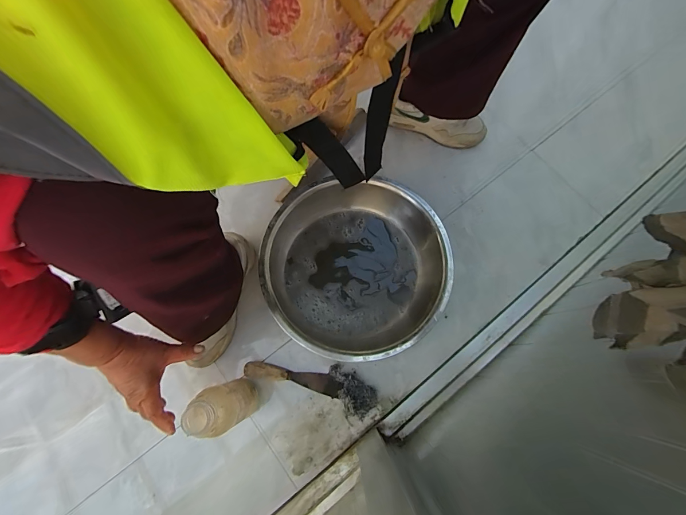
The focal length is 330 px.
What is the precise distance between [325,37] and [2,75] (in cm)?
12.6

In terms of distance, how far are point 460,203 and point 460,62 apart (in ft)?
0.899

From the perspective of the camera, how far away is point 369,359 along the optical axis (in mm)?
543

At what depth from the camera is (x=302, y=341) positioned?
0.543 m

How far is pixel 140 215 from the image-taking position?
245 mm

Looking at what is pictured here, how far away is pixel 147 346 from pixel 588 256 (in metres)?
0.802

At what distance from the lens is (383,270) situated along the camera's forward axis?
0.649 metres

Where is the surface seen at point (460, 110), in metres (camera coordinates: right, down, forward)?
(0.231, -0.287, 0.642)

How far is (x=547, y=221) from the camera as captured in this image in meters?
0.707

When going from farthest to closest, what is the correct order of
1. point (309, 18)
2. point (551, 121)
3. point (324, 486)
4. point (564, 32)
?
point (564, 32) → point (551, 121) → point (324, 486) → point (309, 18)

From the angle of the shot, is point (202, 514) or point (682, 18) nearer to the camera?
point (202, 514)

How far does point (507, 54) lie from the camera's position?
0.502 meters

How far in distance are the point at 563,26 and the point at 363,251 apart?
0.842 meters

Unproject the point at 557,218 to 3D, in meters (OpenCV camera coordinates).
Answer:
(0.466, -0.084, 0.711)

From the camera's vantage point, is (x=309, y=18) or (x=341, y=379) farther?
(x=341, y=379)

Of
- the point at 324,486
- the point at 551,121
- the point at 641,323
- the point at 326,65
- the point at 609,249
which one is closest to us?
the point at 326,65

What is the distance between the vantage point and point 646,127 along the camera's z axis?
0.795 m

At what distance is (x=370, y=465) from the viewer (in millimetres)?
537

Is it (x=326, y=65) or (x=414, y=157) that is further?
(x=414, y=157)

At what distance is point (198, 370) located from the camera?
60.2 cm

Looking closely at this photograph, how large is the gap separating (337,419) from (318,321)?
0.176 metres

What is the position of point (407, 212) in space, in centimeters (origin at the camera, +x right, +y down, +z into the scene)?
(12.1, -8.5, 61.6)

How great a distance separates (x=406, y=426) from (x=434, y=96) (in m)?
0.603
